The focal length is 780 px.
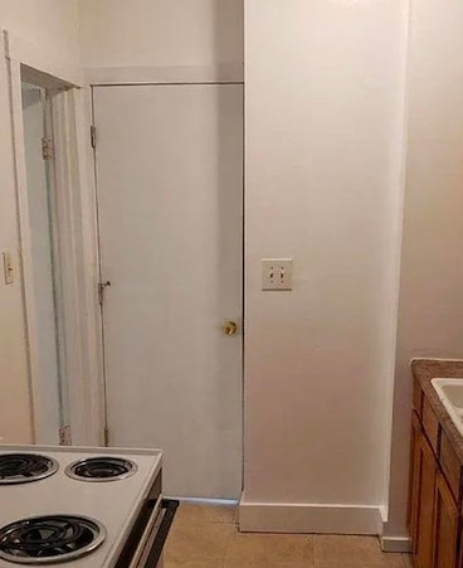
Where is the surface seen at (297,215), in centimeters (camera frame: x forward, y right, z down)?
(324, 27, -28)

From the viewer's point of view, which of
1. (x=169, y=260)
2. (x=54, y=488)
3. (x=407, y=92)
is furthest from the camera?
(x=169, y=260)

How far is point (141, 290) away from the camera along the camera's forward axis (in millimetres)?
3657

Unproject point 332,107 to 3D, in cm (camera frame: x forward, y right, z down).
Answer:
(317, 40, -69)

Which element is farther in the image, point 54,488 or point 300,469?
point 300,469

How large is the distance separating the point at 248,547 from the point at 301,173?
160 cm

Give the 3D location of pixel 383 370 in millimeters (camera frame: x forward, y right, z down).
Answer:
(3293, 645, 371)

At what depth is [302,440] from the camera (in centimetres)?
337

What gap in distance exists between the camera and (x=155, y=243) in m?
3.62

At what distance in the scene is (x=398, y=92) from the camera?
3.15m

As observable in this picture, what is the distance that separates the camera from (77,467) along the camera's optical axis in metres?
1.89

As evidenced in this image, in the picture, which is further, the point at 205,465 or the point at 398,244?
the point at 205,465

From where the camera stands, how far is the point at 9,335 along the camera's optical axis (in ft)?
8.55

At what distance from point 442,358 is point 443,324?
0.14m

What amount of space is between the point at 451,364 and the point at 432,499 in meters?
0.64

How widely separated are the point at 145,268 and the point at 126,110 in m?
0.71

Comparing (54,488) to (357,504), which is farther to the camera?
(357,504)

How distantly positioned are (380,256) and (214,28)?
1.23 meters

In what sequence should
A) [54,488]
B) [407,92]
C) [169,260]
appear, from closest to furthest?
[54,488] < [407,92] < [169,260]

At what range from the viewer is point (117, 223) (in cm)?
362

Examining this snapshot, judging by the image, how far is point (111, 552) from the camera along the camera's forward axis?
1.44 m

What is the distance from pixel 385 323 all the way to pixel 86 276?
1361mm

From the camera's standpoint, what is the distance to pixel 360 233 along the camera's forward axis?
3.23m
